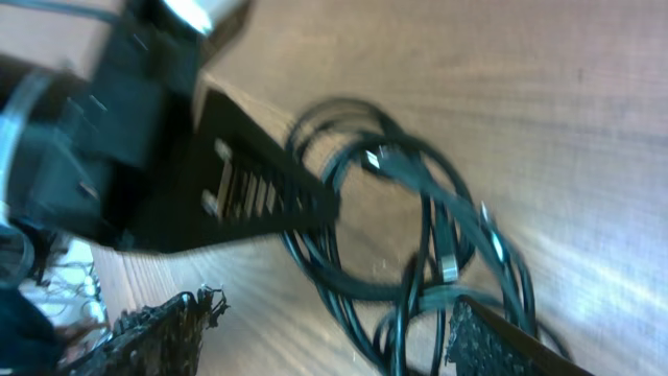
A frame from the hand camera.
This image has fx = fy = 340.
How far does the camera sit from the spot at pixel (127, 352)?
6.1cm
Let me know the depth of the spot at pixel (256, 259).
38.9cm
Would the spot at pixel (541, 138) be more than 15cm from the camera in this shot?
yep
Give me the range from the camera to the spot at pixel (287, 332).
32.9cm
